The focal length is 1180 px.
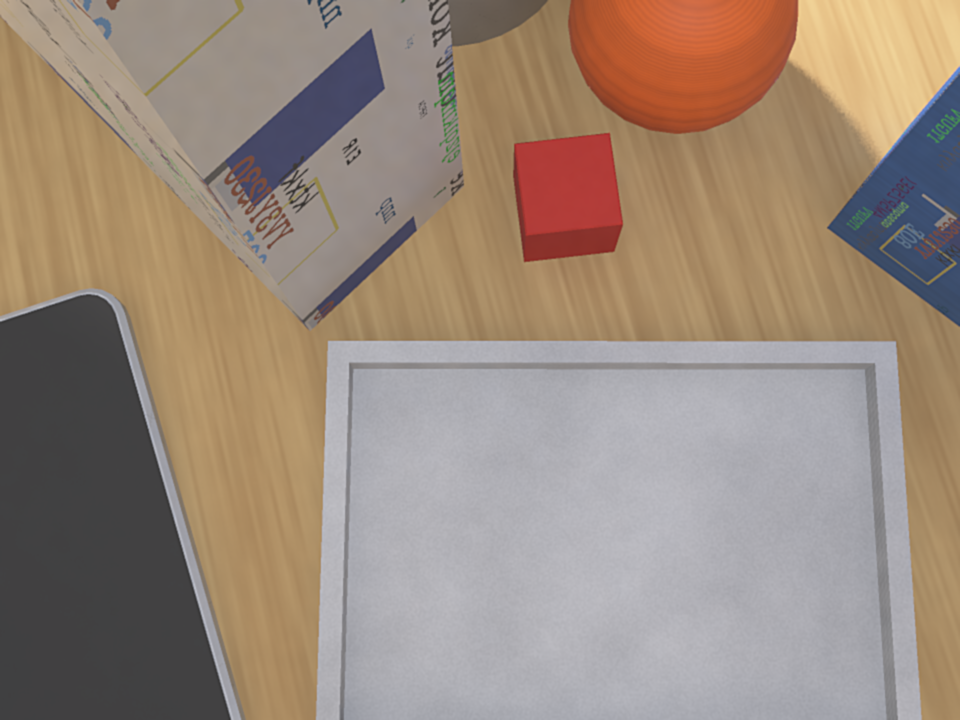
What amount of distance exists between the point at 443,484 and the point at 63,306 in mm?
115

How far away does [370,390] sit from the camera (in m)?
0.32

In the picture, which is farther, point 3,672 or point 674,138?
point 674,138

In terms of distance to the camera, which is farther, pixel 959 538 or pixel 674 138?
pixel 674 138

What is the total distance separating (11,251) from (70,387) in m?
0.05

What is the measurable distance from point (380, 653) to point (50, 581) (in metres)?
0.09

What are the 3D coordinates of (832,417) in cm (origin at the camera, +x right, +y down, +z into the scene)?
(9.5, 1.5, 31.8)

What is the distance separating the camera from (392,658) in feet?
1.01

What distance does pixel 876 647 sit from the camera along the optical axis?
12.04 inches

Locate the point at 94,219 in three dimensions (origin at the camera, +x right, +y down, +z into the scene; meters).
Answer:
(-0.110, -0.040, 0.336)

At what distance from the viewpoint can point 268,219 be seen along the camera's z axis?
0.25 m

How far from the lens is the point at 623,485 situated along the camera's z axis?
1.035ft

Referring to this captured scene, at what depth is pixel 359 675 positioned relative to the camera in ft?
1.01

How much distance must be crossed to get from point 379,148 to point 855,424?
5.87 inches

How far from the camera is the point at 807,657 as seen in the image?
30.6cm

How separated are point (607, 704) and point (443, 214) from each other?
14.0 cm

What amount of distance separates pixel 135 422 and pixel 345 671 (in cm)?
8.6

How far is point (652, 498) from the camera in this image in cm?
31.5

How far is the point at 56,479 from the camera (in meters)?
0.31

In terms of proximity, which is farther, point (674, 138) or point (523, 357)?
point (674, 138)

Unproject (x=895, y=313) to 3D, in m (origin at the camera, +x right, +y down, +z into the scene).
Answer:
(0.115, -0.013, 0.327)
